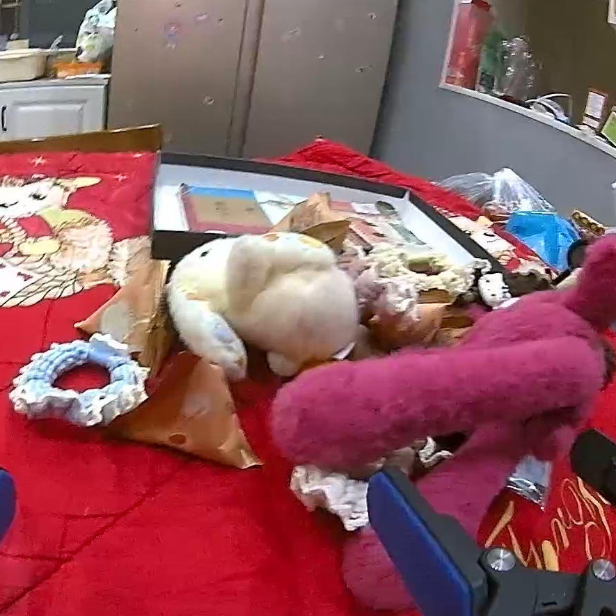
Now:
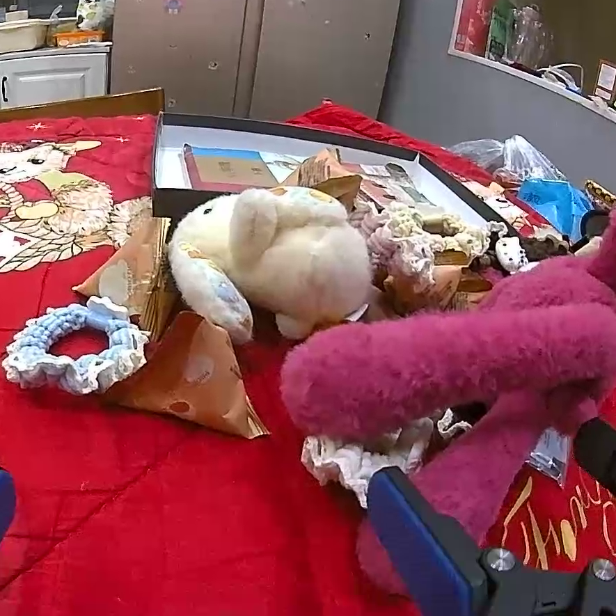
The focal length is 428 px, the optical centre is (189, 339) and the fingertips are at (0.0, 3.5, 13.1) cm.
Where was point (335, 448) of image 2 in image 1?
[321, 476]
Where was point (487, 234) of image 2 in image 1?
[471, 271]
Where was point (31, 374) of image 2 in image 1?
[39, 406]
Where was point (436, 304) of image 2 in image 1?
[420, 341]
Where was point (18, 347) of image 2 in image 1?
[25, 380]
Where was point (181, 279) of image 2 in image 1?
[179, 320]
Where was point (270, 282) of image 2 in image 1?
[262, 323]
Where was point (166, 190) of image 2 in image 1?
[164, 232]
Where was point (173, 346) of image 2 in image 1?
[172, 383]
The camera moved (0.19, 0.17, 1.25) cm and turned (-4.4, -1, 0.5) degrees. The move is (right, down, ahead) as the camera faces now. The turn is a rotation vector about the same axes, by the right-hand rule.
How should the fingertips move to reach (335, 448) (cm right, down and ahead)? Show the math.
In image 1: (321, 476)
Lens distortion: too large to triangulate
Depth by eye ≈ 12.6 cm
Right of the camera ≈ 4.6 cm
Down from the camera ≈ 3.4 cm
Offset = (right, down, depth) - fingertips = (4.6, 3.4, 12.6) - (0.0, 3.5, 13.1) = (4.6, -0.1, -0.5) cm
If I closed now, would that point be between the fingertips? maybe
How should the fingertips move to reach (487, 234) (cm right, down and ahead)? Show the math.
In image 1: (471, 271)
Lens distortion: too large to triangulate
Depth by eye ≈ 21.8 cm
Right of the camera ≈ 19.0 cm
Down from the camera ≈ -6.7 cm
Offset = (right, down, depth) - fingertips = (19.0, -6.7, 21.8) - (0.0, 3.5, 13.1) = (19.0, -10.2, 8.7) cm
If I closed now, would that point be between the fingertips? no
